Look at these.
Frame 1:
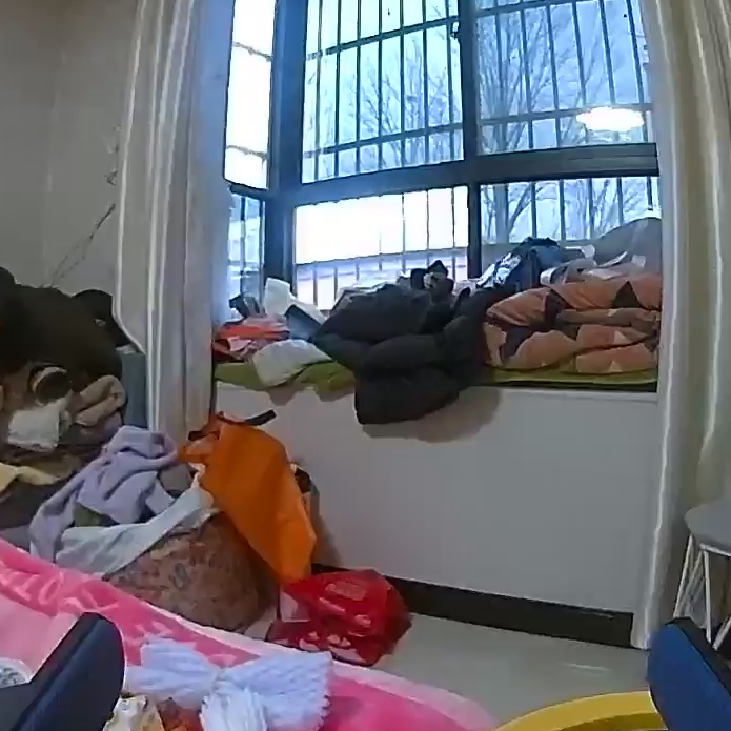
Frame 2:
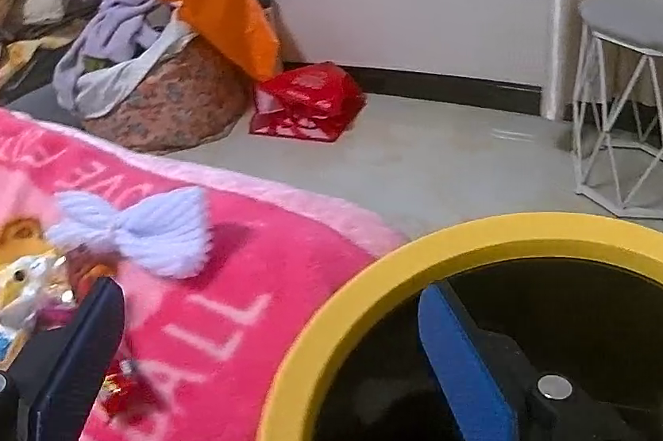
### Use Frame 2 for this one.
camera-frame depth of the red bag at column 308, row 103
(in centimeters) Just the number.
149

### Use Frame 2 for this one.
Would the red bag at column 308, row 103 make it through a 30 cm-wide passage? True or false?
False.

